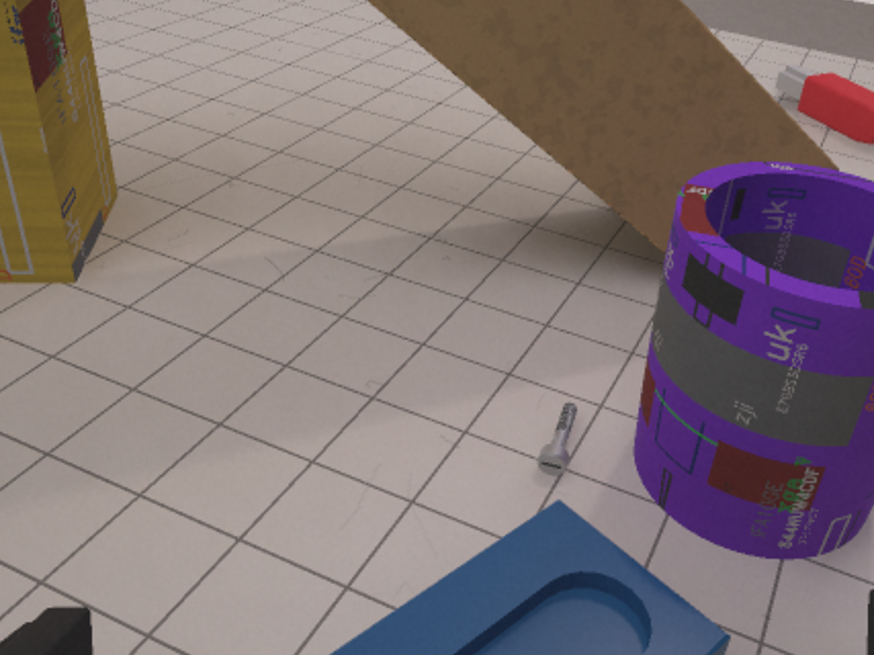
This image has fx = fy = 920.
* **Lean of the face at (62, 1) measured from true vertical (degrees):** 0°
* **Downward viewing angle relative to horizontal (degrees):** 36°
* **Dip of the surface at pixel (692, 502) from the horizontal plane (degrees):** 87°
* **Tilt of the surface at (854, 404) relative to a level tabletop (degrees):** 89°
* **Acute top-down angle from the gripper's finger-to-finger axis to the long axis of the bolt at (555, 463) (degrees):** 73°
